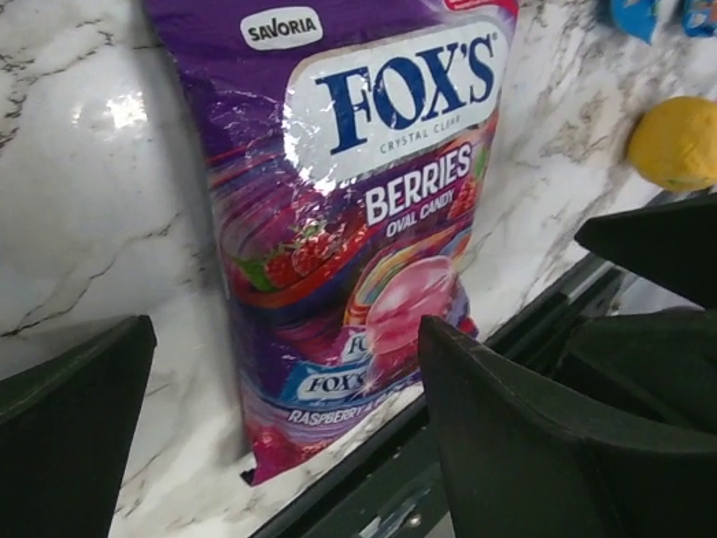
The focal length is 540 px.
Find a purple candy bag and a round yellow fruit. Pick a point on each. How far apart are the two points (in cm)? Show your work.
Purple candy bag: pixel (342, 80), depth: about 13.8 cm
Round yellow fruit: pixel (679, 151), depth: about 33.8 cm
Gap across the image: about 23.0 cm
Depth gap = 33.8 - 13.8 = 20.0 cm
Distance = sqrt(gap across the image^2 + depth gap^2) = sqrt(23.0^2 + 20.0^2) = 30.5 cm
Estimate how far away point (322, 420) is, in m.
0.182
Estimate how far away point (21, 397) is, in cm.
8.9
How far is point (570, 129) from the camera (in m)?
0.298
